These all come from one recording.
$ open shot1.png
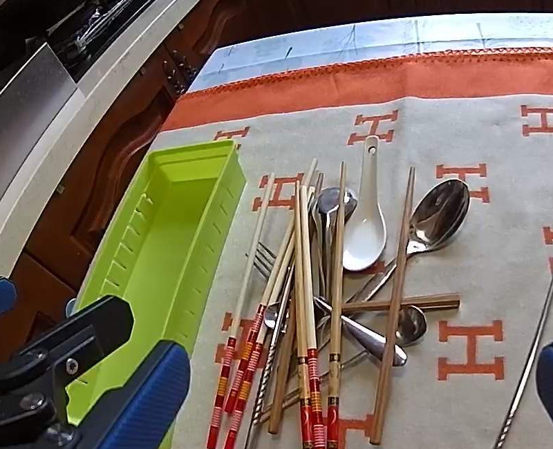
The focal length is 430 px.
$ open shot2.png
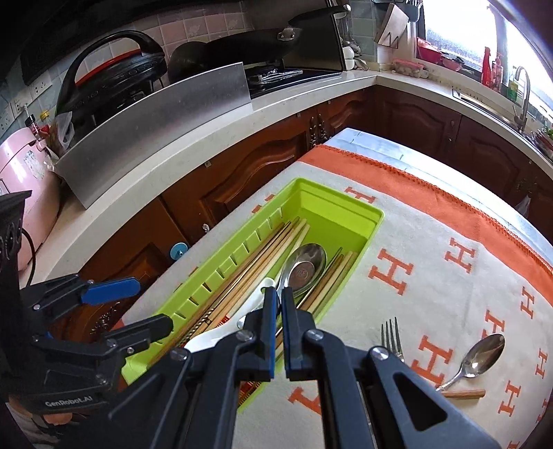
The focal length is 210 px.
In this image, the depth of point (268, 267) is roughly 0.227 meters.
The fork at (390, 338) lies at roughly 0.167 meters from the camera.
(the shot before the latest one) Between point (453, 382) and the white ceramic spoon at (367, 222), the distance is 0.150 meters.
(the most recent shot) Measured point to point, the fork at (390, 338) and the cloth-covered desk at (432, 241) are 0.145 meters apart.
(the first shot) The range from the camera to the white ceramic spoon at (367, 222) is 0.346 meters.
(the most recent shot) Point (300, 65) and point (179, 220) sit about 0.794 meters from each other.
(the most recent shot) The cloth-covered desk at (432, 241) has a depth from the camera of 0.224 meters.
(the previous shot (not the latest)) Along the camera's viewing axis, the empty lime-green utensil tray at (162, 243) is 0.430 meters out.
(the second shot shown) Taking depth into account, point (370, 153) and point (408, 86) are 0.480 meters apart.
